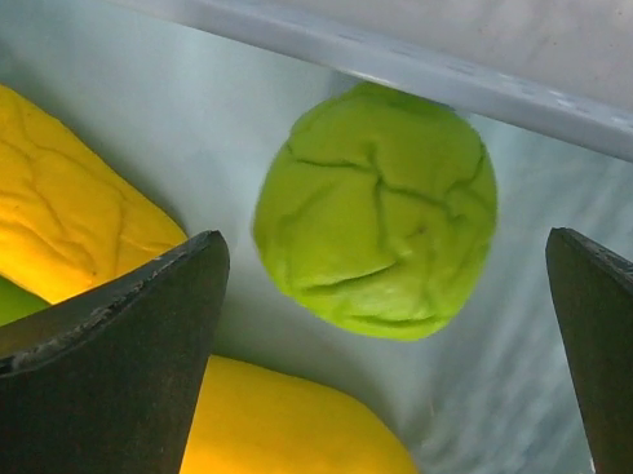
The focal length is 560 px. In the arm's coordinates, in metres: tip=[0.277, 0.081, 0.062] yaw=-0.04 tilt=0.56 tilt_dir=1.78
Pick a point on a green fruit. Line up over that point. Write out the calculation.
Green fruit: pixel (375, 209)
Where the gripper would land: (385, 244)
Error right in the picture ~ -0.001 m
Error up in the picture ~ 0.013 m
Picture right, in the arm's axes = (cos(yaw), sin(yaw)) = (cos(-0.04), sin(-0.04)) = (0.999, -0.040)
Picture up, in the arm's axes = (-sin(yaw), cos(yaw)) = (0.040, 0.999)
Move = error right * picture right + error up * picture up = -0.001 * (0.999, -0.040) + 0.013 * (0.040, 0.999) = (0.000, 0.013) m
New position = tip + move = (0.277, 0.081) + (0.000, 0.013) = (0.277, 0.094) m
Distance to move = sqrt(0.000**2 + 0.013**2) = 0.013 m
Lined up already (within 0.02 m)? 0.013 < 0.02, so yes
